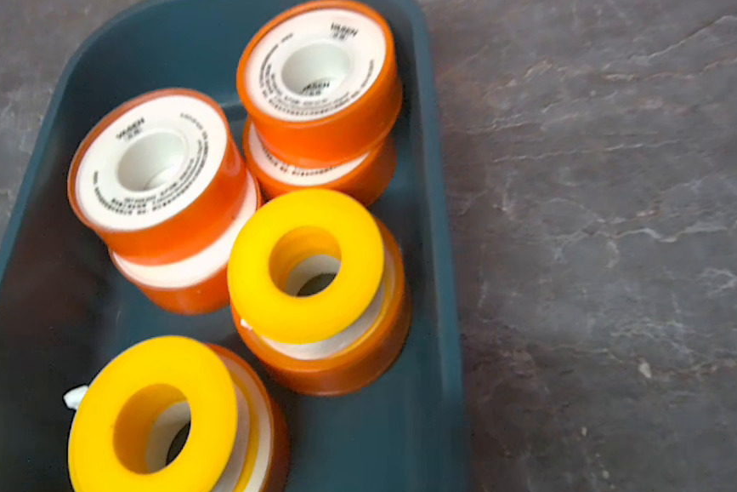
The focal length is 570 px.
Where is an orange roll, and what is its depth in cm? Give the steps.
Pixel: (320, 87)
Edge pixels: (306, 3), (331, 165)
Size in the image = sqrt((331 - 306)^2 + (165 - 3)^2) = 164 px
Physical size ≈ 7.6 cm
Depth = focal length * physical size / size in the image = 570 * 7.6 / 164 = 26.4 cm
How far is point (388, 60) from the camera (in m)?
0.236
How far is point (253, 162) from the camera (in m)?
0.261
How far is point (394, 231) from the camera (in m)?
0.261
